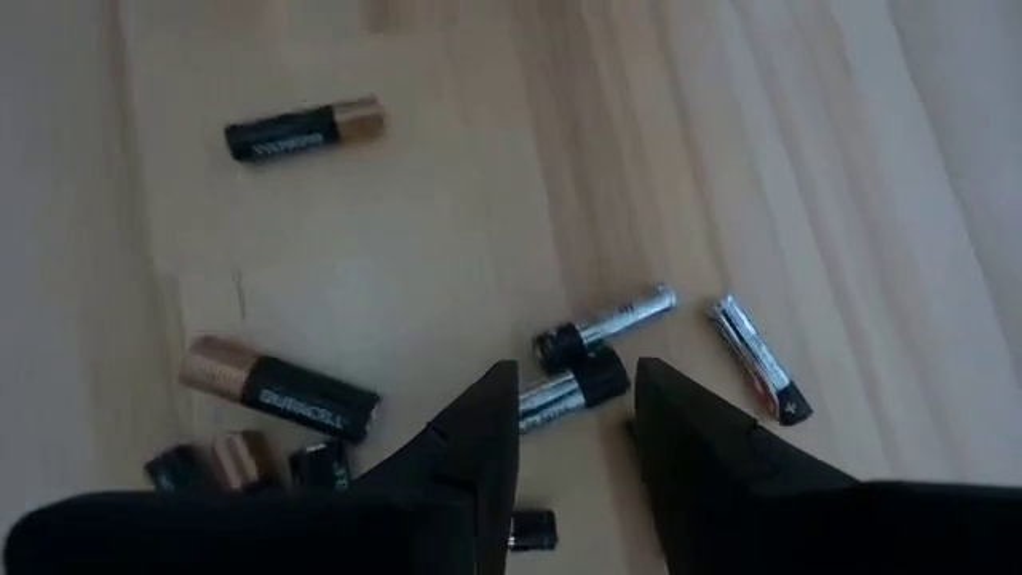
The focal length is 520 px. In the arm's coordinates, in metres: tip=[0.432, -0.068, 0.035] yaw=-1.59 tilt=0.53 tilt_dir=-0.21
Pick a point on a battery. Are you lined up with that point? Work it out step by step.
Battery: at (562, 345)
Going straight down, the gripper lands at: (537, 378)
Error right in the picture ≈ 0.007 m
Error up in the picture ≈ 0.009 m
Picture right, in the arm's axes = (cos(yaw), sin(yaw)) = (cos(-1.59), sin(-1.59)) = (-0.019, -1.000)
Picture up, in the arm's axes = (-sin(yaw), cos(yaw)) = (1.000, -0.019)
Move = error right * picture right + error up * picture up = 0.007 * (-0.019, -1.000) + 0.009 * (1.000, -0.019) = (0.009, -0.007) m
New position = tip + move = (0.432, -0.068) + (0.009, -0.007) = (0.441, -0.075) m
Length of the move = sqrt(0.009^2 + (-0.007)^2) = 0.011 m
Lined up (within 0.02 m)? 0.011 < 0.02, so yes
